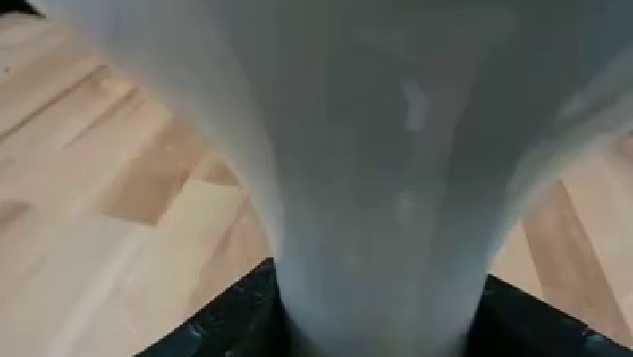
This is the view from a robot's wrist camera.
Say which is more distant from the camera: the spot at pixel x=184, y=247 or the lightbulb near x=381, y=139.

spot at pixel x=184, y=247

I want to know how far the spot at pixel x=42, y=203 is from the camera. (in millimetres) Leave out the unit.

282

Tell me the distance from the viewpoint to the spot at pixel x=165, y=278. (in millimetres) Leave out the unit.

250

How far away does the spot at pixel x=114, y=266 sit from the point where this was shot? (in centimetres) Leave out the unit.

25.1

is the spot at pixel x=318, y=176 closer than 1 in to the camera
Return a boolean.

false

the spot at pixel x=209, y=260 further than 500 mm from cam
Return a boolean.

false

